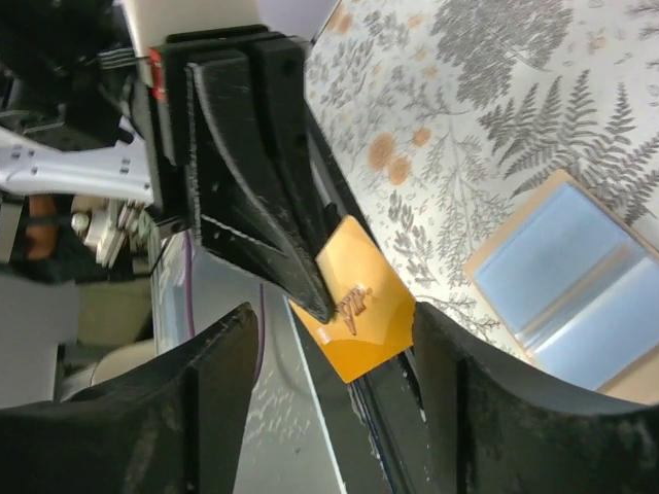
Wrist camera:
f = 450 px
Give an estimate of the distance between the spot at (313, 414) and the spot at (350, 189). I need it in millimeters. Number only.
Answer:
247
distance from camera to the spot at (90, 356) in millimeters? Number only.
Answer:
2119
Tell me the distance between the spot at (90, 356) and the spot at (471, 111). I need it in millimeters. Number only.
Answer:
2237
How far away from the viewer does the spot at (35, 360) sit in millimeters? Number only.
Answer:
1930
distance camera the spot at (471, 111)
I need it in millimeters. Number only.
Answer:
385
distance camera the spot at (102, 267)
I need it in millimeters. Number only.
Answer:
1531
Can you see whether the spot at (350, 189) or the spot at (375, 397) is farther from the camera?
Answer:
spot at (350, 189)
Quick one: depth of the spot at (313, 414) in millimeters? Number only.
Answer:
472
